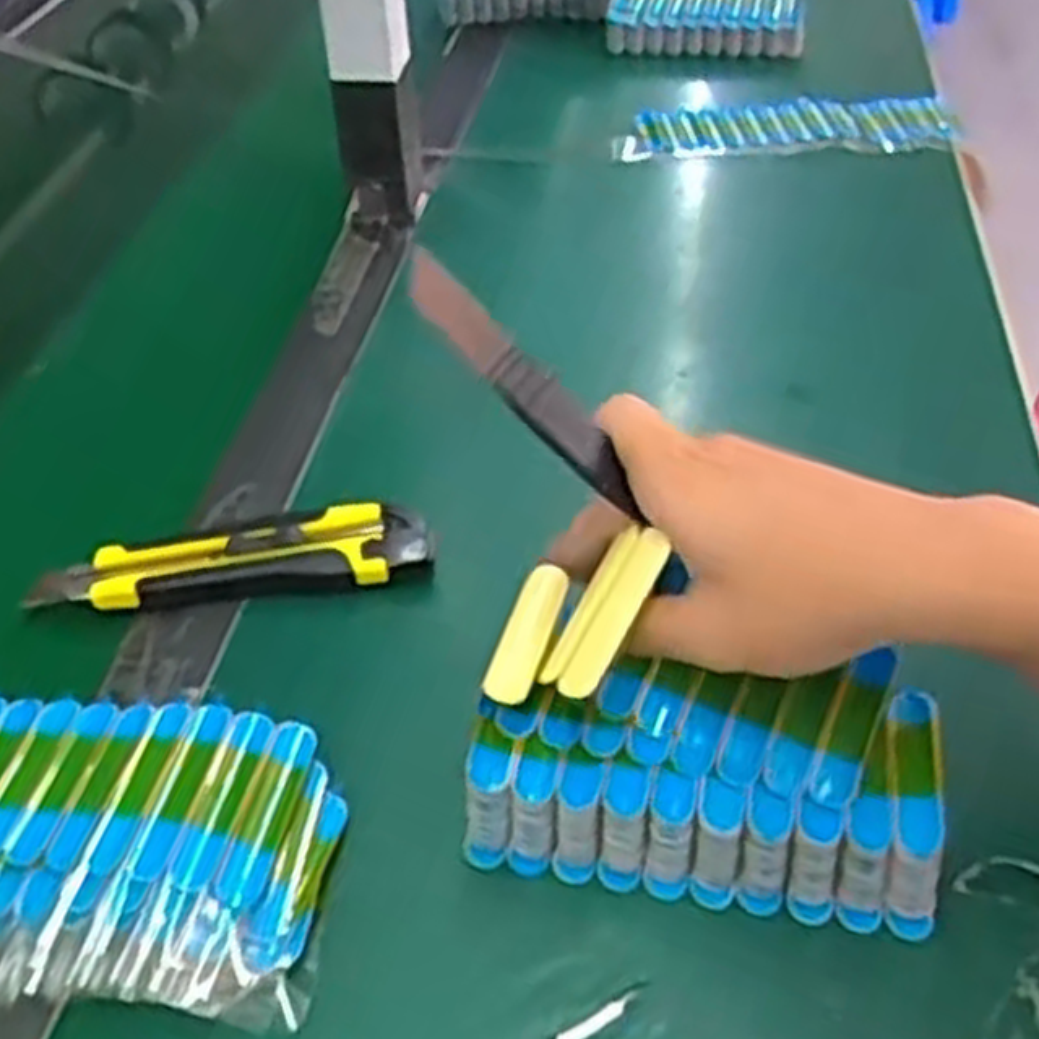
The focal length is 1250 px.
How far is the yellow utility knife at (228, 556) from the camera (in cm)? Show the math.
Edges: (37, 582), (431, 540)
Actual span across the line of sight ≈ 17.0 cm
Span in the image = √((431 - 37)² + (582 - 540)²) = 396 px
Distance = focal length · actual span / span in the image = 1250 · 17.0 / 396 = 53.7 cm
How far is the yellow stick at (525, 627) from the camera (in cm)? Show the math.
Edges: (555, 565), (497, 705)
Actual span across the line of sight ≈ 5.5 cm
Span in the image = √((555 - 497)² + (705 - 565)²) = 152 px
Distance = focal length · actual span / span in the image = 1250 · 5.5 / 152 = 45.2 cm
